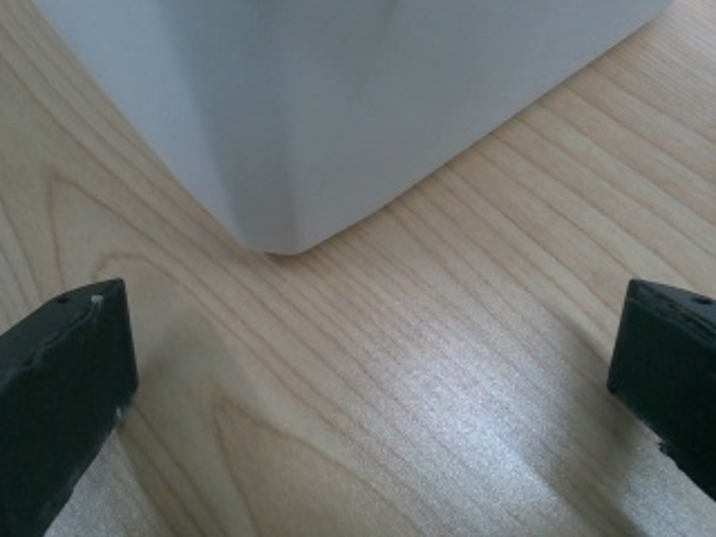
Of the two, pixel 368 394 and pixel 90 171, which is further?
pixel 90 171

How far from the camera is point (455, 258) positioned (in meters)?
0.11

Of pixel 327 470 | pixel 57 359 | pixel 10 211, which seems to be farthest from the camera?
pixel 10 211

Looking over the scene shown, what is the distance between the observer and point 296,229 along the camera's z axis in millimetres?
83

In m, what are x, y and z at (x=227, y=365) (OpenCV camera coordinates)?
(-0.027, 0.020, 0.098)

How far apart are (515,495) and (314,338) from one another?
0.05m

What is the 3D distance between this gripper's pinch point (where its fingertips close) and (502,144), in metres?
0.05

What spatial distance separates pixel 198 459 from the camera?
9.0cm

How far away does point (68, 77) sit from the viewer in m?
0.13

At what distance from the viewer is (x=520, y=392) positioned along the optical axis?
0.325 feet

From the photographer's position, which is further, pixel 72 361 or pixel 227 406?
pixel 227 406

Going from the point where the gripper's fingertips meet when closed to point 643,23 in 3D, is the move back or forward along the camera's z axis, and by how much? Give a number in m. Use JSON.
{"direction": "forward", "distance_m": 0.029}

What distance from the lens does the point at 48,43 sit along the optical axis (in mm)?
136

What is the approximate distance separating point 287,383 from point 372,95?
0.190ft

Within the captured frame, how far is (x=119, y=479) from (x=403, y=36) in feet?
0.29

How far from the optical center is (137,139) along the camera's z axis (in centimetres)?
12.2

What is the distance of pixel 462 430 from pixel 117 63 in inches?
3.66

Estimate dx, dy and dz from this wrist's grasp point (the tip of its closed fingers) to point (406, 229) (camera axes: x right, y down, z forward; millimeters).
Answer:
(9, -16, 1)

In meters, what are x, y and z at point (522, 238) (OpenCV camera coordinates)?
(0.038, -0.007, 0.115)

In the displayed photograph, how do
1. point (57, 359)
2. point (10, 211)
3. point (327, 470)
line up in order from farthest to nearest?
point (10, 211), point (327, 470), point (57, 359)

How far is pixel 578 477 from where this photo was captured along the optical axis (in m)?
0.09

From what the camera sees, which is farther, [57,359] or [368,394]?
[368,394]

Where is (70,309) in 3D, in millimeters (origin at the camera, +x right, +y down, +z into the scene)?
(-42, 6, 69)

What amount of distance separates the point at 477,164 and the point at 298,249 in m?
0.06

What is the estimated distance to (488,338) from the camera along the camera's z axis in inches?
4.08

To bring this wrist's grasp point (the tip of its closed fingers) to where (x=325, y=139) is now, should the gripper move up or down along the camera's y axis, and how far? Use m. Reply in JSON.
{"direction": "up", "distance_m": 0.025}

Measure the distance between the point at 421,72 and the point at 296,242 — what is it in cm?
3.5
